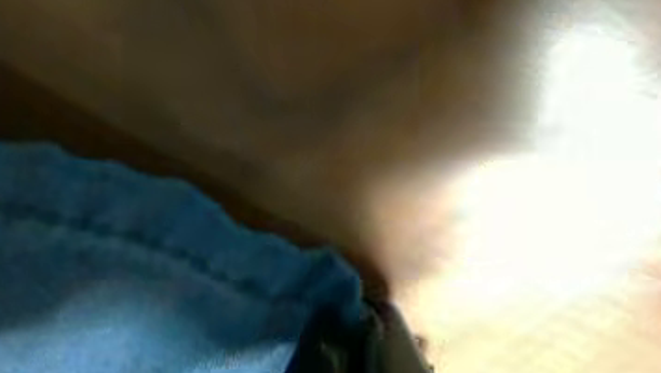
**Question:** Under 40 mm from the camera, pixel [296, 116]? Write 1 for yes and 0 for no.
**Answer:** 0

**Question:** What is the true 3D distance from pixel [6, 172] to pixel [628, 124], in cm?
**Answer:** 8.2

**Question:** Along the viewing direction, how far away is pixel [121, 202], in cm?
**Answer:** 8.5

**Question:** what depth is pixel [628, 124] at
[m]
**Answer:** 0.074

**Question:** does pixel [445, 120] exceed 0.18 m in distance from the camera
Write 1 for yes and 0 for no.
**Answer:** 0

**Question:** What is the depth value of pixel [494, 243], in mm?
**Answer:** 87

